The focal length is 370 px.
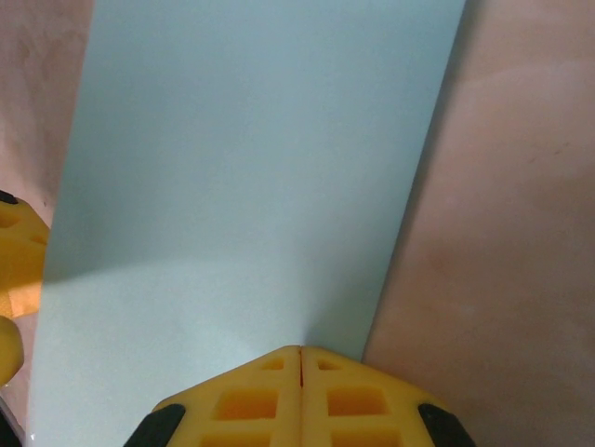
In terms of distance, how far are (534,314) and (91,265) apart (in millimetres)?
155

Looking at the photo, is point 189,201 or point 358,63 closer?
point 358,63

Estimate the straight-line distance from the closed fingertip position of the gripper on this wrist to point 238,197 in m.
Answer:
0.046

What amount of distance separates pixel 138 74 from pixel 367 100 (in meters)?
0.079

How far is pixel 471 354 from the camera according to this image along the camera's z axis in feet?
0.228

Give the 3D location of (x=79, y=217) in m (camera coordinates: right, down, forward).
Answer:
(-0.090, -0.004, 0.149)

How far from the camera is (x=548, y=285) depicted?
6.0 centimetres

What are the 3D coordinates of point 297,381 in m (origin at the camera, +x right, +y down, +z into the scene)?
(0.000, 0.030, 0.072)

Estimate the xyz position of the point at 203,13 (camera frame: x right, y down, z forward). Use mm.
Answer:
(-24, -55, 94)

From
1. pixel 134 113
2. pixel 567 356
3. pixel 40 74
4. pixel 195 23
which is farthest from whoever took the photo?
pixel 40 74

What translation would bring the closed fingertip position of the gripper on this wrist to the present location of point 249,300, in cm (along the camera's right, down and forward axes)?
(-1.4, -1.5, 0.8)

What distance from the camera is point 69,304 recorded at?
0.173 m

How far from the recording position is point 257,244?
9.6 centimetres

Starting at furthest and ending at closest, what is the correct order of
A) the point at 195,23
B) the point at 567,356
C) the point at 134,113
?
the point at 134,113 → the point at 195,23 → the point at 567,356

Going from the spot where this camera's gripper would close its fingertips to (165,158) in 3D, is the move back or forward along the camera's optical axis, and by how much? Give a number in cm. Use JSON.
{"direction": "forward", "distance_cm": 1.8}

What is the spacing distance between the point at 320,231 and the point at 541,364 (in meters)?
0.049

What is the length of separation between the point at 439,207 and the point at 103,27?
0.122 metres

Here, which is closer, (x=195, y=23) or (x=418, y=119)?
(x=418, y=119)

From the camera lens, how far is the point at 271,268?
9.4 centimetres

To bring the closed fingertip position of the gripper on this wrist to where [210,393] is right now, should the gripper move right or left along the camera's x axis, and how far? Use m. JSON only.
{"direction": "left", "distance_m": 0.017}

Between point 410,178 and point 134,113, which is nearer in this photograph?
point 410,178

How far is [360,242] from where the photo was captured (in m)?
0.078

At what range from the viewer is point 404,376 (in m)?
0.079

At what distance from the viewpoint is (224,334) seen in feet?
0.360

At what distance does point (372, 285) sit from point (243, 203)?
40mm

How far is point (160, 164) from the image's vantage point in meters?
0.114

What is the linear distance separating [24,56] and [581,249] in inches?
8.17
